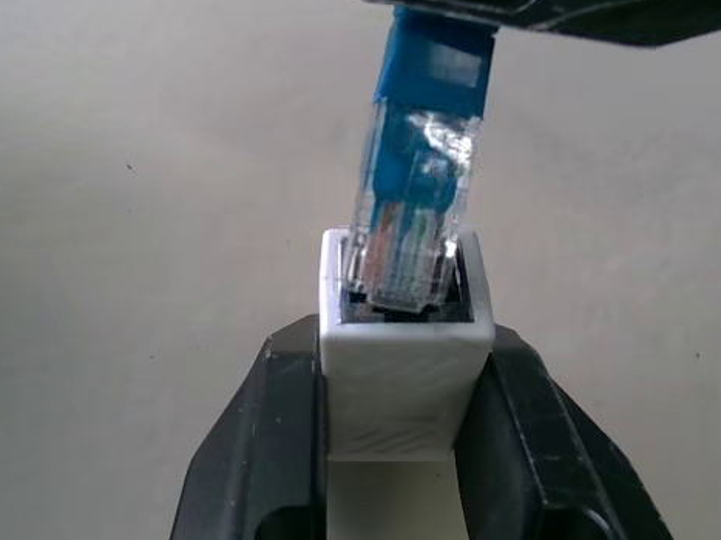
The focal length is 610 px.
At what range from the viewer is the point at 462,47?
67 millimetres

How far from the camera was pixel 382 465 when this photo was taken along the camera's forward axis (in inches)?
3.71

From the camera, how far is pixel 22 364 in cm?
9.9

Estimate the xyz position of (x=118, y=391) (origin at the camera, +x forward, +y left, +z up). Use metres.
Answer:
(0.099, 0.040, -0.020)

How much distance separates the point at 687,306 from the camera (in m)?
0.125

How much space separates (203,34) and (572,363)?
0.112 m

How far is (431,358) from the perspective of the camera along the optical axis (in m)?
0.076

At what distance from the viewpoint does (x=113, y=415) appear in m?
0.097

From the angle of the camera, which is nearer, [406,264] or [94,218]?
[406,264]

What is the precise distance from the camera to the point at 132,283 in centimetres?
11.0

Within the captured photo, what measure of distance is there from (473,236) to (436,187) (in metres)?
0.017

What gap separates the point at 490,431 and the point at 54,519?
6.6 cm

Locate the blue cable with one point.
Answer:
(420, 193)

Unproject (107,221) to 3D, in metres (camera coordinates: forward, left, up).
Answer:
(0.116, 0.049, 0.009)

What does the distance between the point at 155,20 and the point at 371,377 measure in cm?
11.4

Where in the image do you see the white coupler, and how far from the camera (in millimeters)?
(403, 366), 76 millimeters

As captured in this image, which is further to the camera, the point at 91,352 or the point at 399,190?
the point at 91,352

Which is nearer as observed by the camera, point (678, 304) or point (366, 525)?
point (366, 525)

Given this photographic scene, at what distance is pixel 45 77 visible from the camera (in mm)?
134
